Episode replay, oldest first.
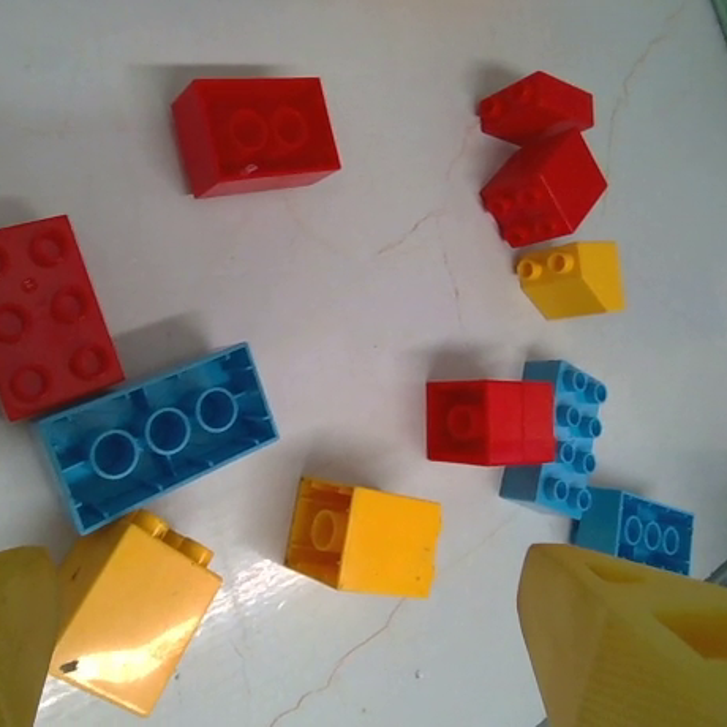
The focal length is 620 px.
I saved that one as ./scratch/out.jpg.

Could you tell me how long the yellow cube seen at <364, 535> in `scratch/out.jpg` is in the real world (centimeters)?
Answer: Roughly 5.0 centimetres.
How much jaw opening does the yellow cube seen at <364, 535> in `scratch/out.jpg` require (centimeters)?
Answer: Roughly 3.1 centimetres.
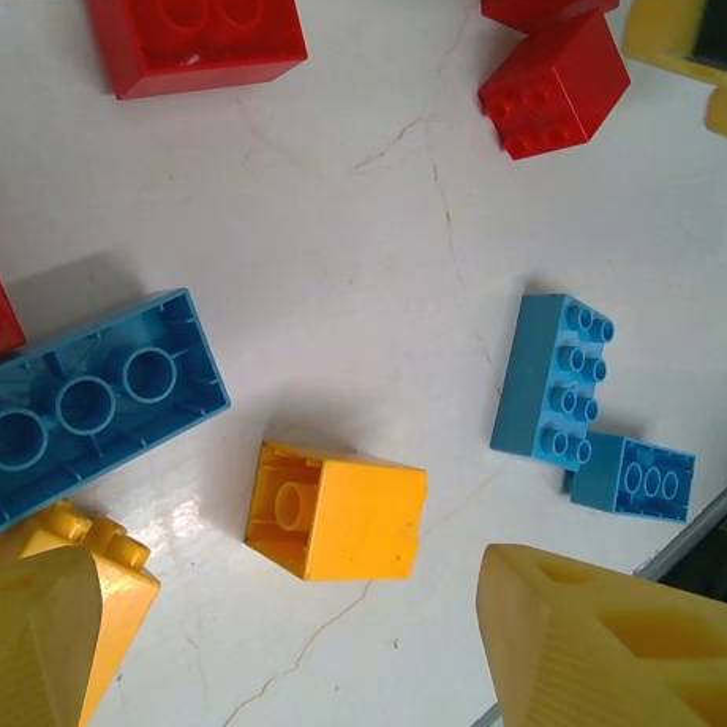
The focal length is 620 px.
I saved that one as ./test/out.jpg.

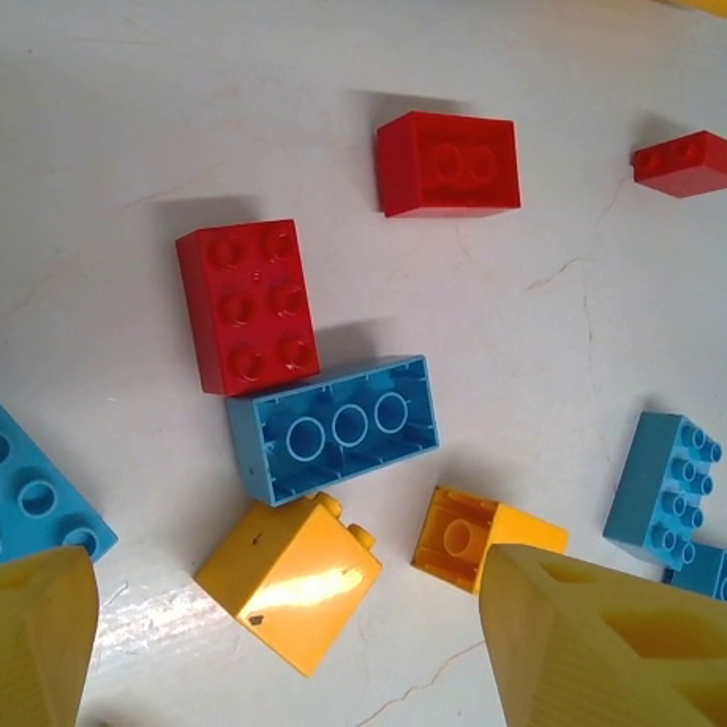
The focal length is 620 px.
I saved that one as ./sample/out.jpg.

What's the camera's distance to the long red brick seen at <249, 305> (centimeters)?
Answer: Roughly 17.8 centimetres.
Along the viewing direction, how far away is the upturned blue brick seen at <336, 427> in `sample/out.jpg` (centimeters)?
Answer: Roughly 19.6 centimetres.
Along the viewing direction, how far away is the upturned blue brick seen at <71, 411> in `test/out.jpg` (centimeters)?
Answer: Roughly 13.7 centimetres.
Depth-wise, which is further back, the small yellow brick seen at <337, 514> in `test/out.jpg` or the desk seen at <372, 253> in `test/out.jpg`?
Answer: The desk.
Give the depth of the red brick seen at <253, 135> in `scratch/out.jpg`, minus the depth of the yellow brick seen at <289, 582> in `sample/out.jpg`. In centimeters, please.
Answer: 2.6 centimetres.
